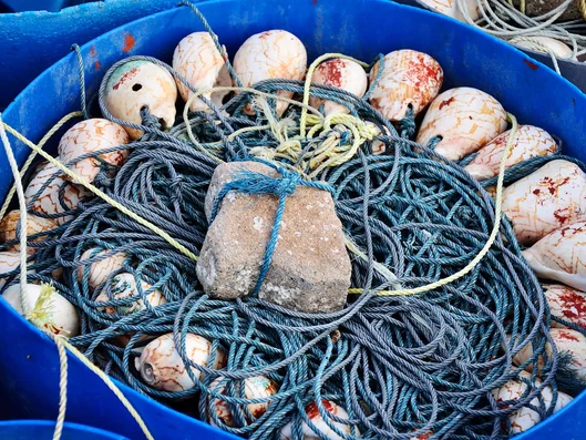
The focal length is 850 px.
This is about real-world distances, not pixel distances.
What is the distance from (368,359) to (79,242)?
3.00 ft

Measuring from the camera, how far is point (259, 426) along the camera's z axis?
2.18 meters

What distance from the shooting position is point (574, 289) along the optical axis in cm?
255

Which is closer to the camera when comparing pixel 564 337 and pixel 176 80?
pixel 564 337

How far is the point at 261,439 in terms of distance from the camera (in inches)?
85.4

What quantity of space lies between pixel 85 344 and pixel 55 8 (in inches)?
76.5

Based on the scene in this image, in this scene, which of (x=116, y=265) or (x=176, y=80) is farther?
(x=176, y=80)

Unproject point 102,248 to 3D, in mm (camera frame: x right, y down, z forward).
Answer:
(-556, 84, 2489)

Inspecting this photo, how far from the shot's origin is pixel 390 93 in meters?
3.05

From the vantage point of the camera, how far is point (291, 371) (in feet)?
7.39

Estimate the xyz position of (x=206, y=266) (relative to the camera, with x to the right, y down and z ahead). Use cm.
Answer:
(-24, 13, 234)

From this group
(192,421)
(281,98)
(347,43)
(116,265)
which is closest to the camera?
(192,421)

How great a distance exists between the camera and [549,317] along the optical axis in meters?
2.45

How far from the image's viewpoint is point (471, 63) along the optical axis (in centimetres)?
326

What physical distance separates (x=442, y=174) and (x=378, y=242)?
0.37 meters

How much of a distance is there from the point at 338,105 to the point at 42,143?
1021 mm

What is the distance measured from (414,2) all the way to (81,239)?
1847mm

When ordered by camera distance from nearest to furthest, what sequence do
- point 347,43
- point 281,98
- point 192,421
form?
1. point 192,421
2. point 281,98
3. point 347,43

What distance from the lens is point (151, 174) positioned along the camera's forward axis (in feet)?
8.90

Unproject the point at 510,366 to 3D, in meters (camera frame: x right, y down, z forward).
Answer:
(0.59, 0.40, 2.31)

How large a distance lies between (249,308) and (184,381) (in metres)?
0.28

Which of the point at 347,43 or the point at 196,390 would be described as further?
the point at 347,43

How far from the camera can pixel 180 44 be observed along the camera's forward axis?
312 cm
